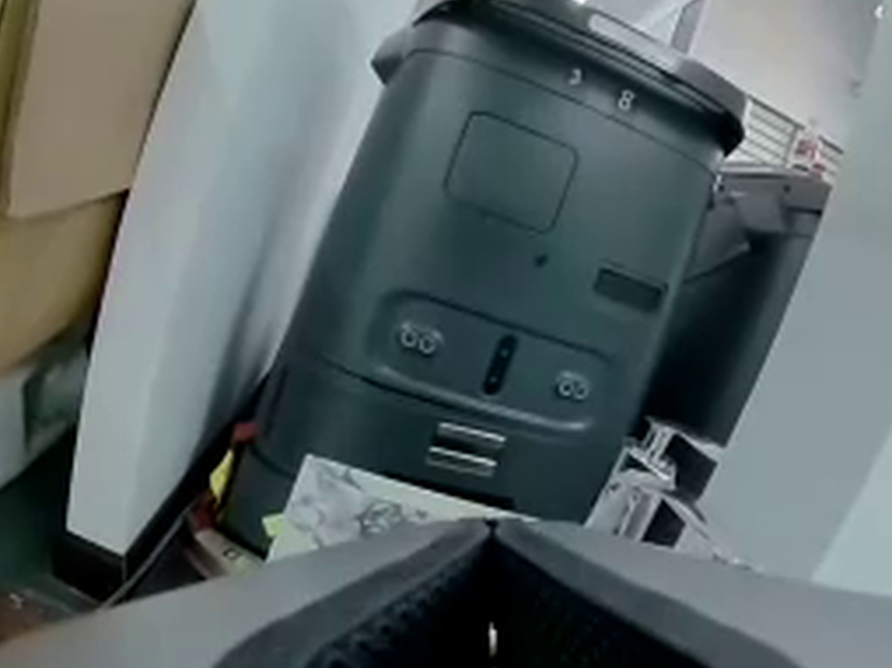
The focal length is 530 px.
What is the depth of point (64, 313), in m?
0.535
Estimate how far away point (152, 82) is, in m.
0.528
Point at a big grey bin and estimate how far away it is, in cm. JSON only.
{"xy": [519, 274], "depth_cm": 70.2}
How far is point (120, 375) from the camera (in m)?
0.583
